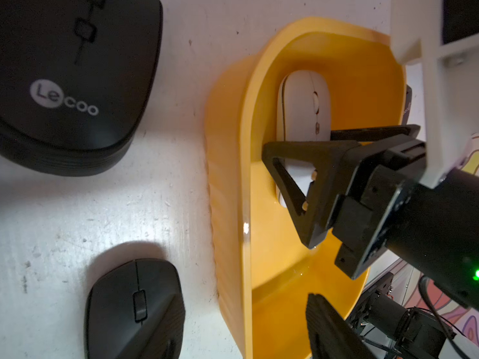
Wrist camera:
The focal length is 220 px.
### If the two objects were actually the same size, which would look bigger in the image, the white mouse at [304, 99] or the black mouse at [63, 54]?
the black mouse

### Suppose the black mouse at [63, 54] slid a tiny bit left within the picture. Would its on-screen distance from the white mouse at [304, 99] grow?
yes

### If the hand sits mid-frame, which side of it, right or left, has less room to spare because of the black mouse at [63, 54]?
left

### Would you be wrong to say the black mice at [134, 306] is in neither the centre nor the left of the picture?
yes

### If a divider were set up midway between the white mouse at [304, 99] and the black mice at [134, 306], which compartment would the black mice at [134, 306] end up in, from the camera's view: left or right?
left

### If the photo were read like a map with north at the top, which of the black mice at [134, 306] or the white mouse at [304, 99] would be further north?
the white mouse

